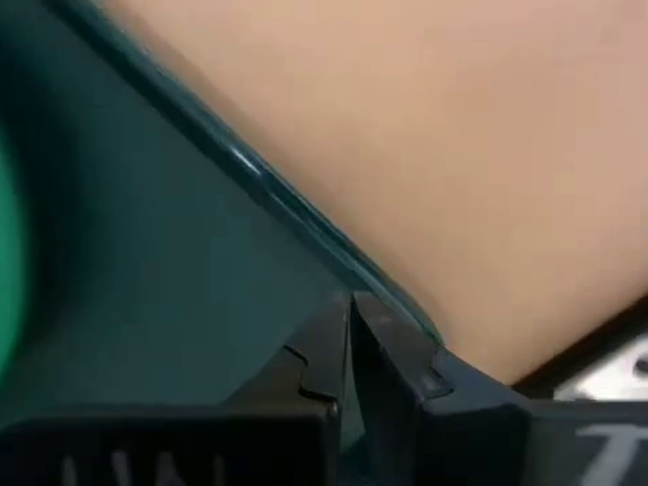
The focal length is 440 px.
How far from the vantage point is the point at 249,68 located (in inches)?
7.78

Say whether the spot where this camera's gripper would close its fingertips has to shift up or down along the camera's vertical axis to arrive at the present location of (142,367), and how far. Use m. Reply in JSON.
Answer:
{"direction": "down", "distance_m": 0.053}

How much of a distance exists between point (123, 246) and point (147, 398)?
0.299 feet

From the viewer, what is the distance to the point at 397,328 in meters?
0.08

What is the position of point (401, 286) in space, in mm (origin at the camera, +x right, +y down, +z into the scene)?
(38, 22, 218)

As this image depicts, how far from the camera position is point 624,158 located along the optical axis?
0.19 metres

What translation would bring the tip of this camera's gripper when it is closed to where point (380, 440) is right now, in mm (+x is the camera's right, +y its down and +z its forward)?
(2, 18, -29)

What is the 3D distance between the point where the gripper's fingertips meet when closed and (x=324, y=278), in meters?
0.11

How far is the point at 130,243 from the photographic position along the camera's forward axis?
0.23 m

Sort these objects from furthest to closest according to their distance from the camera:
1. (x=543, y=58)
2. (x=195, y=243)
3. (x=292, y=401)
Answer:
(x=195, y=243), (x=543, y=58), (x=292, y=401)

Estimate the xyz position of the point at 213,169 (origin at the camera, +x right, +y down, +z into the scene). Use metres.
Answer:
(-0.053, -0.036, 0.211)

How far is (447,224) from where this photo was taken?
0.21 m

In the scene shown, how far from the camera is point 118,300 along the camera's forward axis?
0.778ft

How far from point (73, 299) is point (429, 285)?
192 millimetres

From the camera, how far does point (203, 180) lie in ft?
0.70

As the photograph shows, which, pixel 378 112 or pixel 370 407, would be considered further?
pixel 378 112

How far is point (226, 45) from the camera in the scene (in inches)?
7.71

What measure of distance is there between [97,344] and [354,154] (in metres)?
0.18

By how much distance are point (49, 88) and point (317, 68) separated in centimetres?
13.1

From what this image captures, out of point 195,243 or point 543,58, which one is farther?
point 195,243

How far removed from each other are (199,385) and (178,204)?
0.10 metres

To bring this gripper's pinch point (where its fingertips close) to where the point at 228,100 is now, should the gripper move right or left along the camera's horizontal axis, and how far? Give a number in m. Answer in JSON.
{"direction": "left", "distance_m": 0.052}

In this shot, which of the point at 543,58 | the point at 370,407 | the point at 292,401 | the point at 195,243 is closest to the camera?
the point at 292,401

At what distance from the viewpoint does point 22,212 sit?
22.3 cm

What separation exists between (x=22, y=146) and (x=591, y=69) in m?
0.27

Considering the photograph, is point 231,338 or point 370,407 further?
point 231,338

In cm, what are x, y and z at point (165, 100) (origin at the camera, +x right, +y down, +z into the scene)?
(-7.5, -6.7, 20.4)
